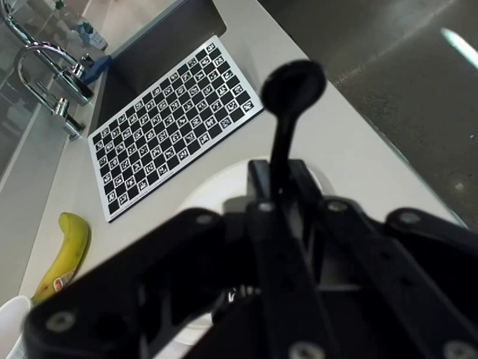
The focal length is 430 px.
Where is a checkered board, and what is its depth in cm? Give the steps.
Pixel: (177, 124)
Edge pixels: (96, 178), (240, 72)
Span in pixels = √((240 - 96)² + (178 - 72)²) = 179 px
Actual span ≈ 29.7 cm
Depth = focal length · actual span / span in pixels = 430 · 29.7 / 179 = 71.3 cm
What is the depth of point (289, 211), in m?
0.148
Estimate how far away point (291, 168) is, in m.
0.158
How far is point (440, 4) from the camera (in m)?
2.086
